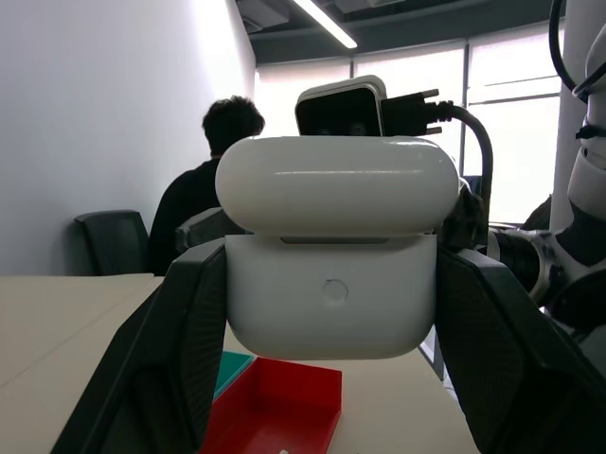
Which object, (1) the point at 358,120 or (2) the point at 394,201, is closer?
(2) the point at 394,201

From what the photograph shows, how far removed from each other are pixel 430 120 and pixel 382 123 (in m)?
0.02

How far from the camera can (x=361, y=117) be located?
0.19 m

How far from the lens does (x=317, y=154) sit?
0.08m

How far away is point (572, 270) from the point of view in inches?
10.65

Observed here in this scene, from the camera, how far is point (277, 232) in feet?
0.27

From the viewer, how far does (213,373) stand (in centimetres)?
7.7

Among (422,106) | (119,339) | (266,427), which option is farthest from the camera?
(266,427)

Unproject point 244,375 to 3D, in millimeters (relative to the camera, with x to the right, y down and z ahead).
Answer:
(-47, 119, 304)

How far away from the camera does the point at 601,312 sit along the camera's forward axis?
10.37 inches

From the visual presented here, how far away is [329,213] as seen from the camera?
7.8 centimetres

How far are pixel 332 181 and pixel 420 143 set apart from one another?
0.071 ft

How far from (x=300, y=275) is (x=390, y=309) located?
22 mm

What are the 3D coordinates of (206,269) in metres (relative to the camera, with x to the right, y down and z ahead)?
(-0.020, 0.008, 0.078)

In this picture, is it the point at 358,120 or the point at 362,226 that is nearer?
the point at 362,226

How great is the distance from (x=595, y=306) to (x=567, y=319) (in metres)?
0.02

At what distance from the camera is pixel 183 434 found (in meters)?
0.07

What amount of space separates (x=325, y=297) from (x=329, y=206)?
22 mm

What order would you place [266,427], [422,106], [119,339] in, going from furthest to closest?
[266,427], [422,106], [119,339]

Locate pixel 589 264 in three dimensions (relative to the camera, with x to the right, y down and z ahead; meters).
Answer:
(0.208, 0.026, 0.267)

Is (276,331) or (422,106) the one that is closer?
(276,331)

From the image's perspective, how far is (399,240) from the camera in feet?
0.28

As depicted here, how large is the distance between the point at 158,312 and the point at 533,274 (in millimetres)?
280
